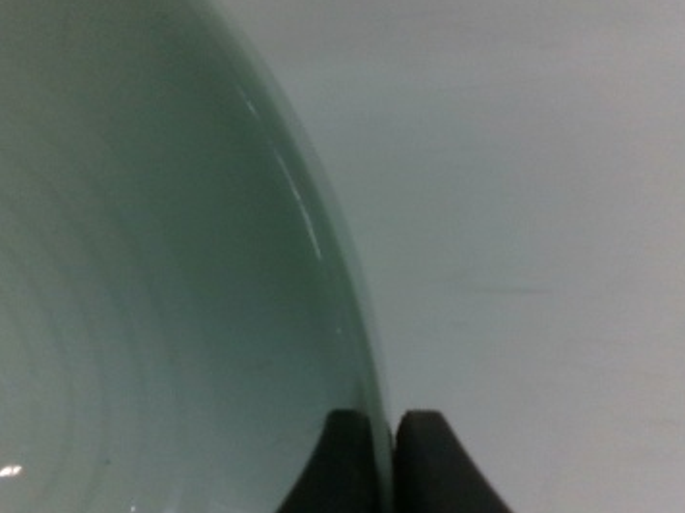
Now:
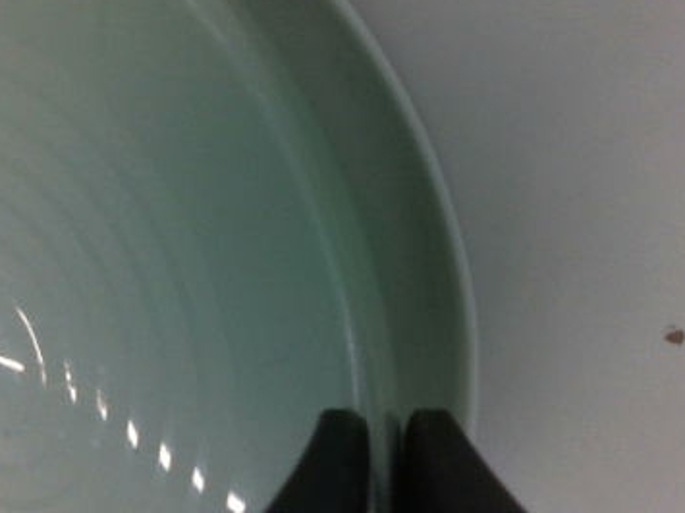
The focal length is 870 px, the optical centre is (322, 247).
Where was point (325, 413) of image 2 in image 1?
on the gripper
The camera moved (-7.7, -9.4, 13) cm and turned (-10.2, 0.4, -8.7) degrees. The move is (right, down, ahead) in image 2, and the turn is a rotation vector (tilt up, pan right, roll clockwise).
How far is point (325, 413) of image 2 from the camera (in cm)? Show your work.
In image 1: it moves with the camera, so can't triangulate
Depth ≈ 11.7 cm
